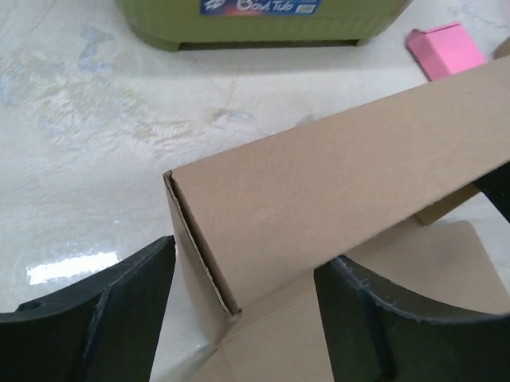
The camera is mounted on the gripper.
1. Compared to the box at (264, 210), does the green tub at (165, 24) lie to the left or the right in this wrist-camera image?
left
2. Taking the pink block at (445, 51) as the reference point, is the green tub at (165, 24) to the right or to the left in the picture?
left
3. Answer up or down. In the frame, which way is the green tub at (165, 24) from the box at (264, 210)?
up
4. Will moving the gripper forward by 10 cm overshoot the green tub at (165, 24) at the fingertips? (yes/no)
no
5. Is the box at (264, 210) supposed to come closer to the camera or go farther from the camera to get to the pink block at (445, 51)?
farther
